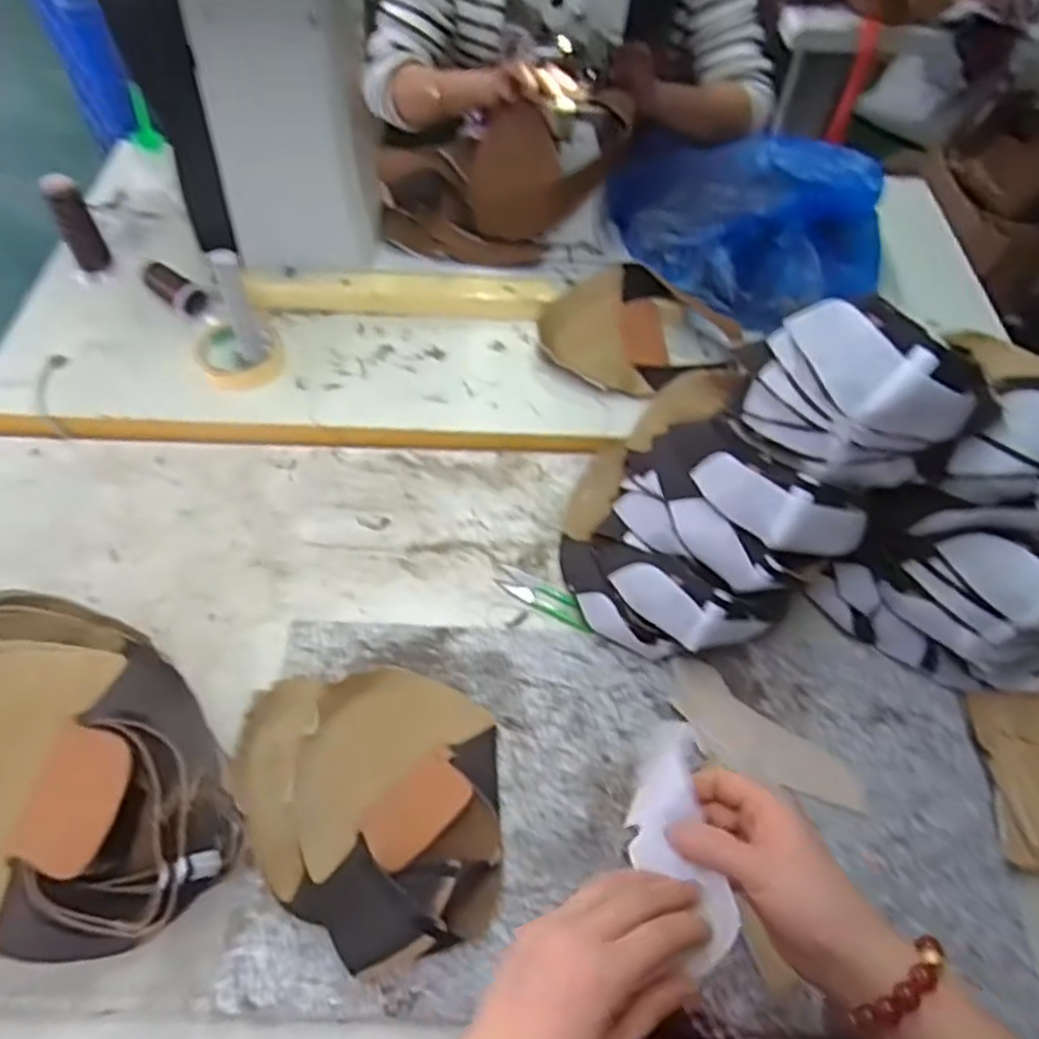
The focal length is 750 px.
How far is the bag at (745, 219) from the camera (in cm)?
91.6
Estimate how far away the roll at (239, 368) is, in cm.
83.0
